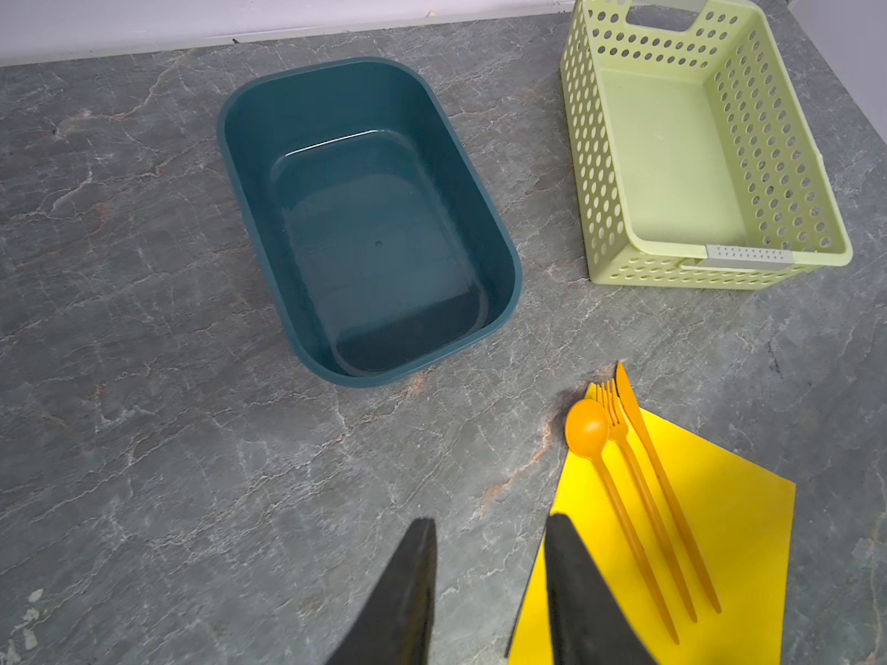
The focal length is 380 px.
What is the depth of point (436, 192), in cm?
35.0
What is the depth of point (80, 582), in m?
0.233
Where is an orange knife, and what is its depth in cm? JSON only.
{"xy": [630, 405], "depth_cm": 32.2}
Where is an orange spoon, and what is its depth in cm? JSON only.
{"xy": [586, 419], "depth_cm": 29.7}
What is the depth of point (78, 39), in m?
0.349
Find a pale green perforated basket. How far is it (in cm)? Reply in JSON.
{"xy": [708, 201], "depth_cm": 41.3}
